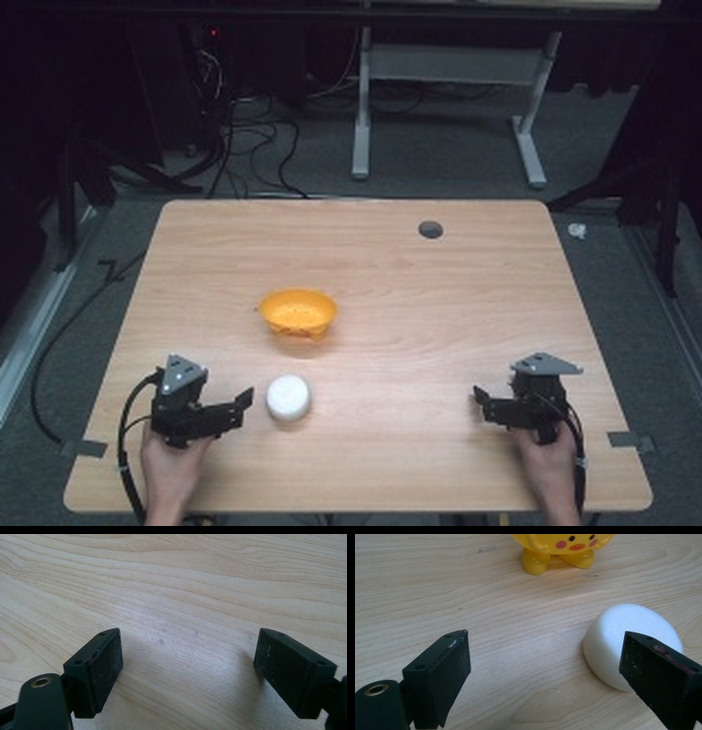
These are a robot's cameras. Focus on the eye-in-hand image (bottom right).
From where the camera sits, does point 482,684 lie nearer than point 431,617?
Answer: yes
Which one is closer up, the ball @ 607,642 or point 420,702? Tell me briefly.
Answer: Point 420,702.
please estimate depth for point 477,715
Tell me briefly.
Answer: I'd say 13.0 cm.
Find the difference in distance from the camera, point 549,675 versus point 434,665. Tell me briefly.
Answer: Around 8.7 cm, I think.
Give me the range from the camera to point 573,546. Tell me briefly.
Answer: About 18.2 cm from the camera.
